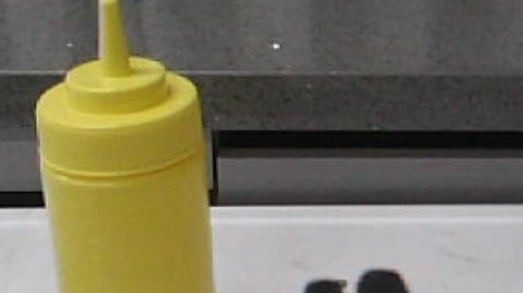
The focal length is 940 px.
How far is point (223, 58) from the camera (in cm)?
60.3
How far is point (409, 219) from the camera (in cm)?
60.1
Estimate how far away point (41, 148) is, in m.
0.354
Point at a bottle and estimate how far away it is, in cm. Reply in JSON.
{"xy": [121, 135], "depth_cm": 33.9}
